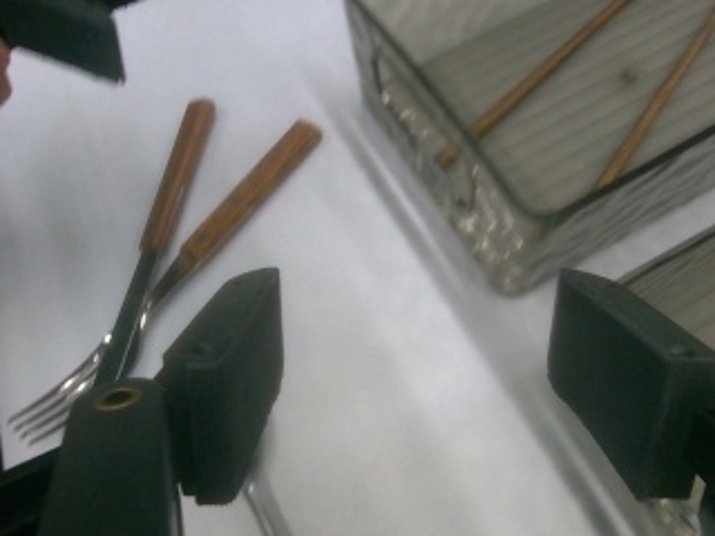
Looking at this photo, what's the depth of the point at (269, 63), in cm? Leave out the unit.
30.1
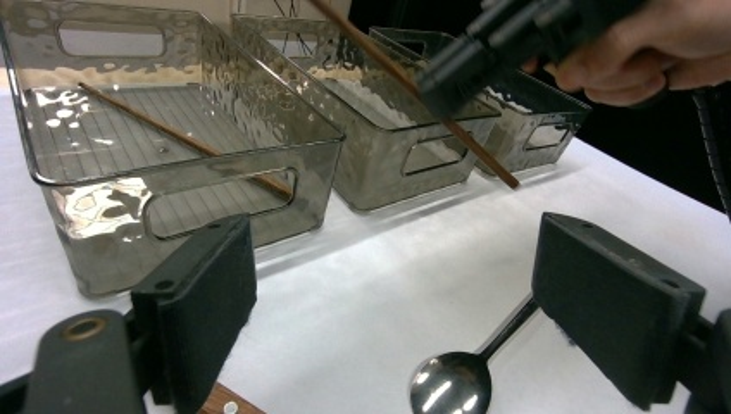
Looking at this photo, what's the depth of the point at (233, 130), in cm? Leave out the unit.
35.4
